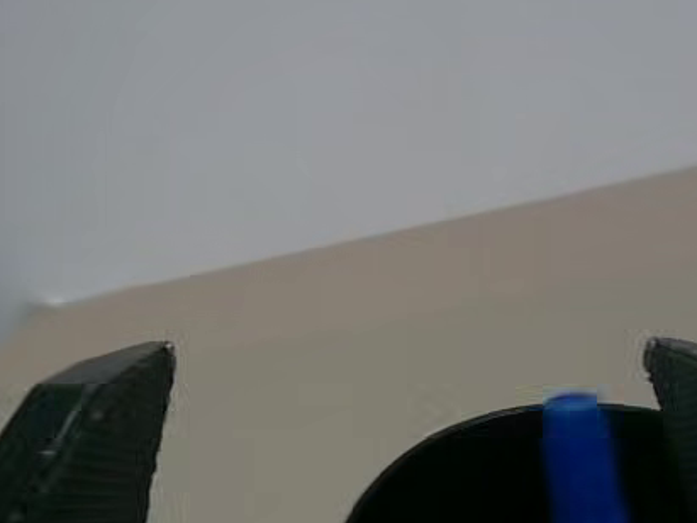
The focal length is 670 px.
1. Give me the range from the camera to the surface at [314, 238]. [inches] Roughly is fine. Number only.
26
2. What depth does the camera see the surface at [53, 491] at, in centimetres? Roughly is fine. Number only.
6
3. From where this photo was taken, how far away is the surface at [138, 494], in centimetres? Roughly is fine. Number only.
8
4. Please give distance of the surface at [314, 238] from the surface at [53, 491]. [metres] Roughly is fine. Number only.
0.60
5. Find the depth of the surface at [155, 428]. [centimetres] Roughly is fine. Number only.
9
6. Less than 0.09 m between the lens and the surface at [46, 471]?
yep
